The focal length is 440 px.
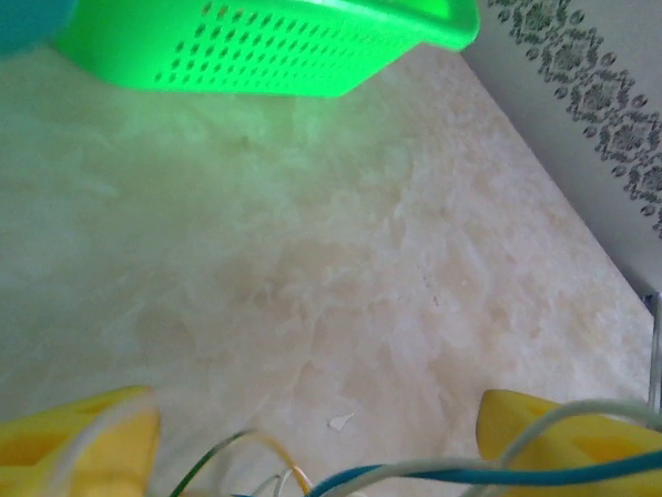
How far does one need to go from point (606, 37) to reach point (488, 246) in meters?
0.335

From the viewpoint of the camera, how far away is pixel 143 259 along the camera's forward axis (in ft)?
0.580

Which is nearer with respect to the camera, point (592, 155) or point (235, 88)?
point (235, 88)

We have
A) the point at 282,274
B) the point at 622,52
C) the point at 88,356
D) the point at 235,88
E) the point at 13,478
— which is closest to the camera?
the point at 13,478

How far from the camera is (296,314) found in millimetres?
211

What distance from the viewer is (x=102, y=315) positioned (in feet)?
0.518

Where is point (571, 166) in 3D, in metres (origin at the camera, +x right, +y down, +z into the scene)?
(0.310, -0.105, 0.571)

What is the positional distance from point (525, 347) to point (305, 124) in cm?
22.3

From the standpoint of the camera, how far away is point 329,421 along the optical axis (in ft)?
0.645

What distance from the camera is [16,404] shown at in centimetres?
13.1

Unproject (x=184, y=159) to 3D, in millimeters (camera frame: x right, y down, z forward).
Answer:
(-72, -44, 211)

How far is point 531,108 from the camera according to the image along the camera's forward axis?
570 millimetres

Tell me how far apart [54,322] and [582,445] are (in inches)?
6.18

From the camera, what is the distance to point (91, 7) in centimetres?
15.8

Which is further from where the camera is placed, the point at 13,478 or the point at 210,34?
the point at 210,34

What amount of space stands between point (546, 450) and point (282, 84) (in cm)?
23.2

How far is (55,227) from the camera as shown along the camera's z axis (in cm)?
16.1

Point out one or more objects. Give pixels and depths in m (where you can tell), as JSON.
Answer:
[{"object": "cables", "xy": [433, 470]}, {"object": "table", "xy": [334, 259], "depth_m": 0.243}]
